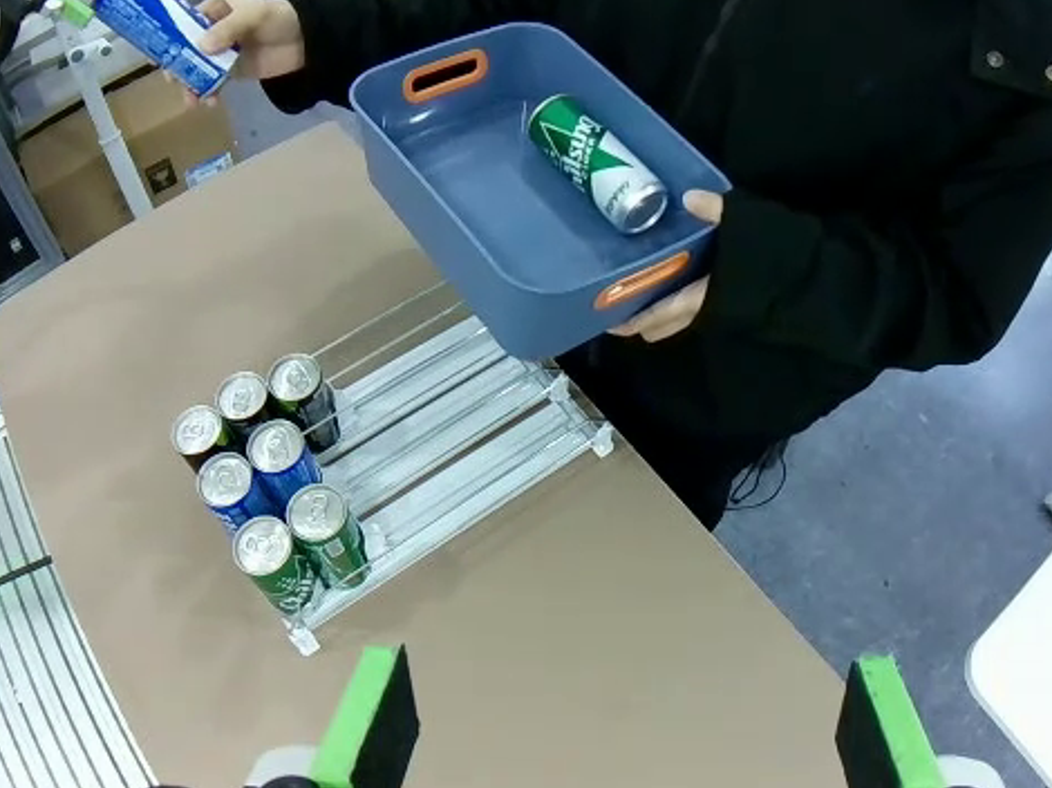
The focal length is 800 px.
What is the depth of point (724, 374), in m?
0.795
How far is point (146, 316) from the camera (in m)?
0.876
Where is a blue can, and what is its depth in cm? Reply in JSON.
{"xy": [139, 7], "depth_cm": 46.9}
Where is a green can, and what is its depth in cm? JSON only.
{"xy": [587, 153], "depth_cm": 61.4}
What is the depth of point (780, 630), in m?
0.770
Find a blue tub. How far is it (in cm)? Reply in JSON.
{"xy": [513, 236], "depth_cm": 63.9}
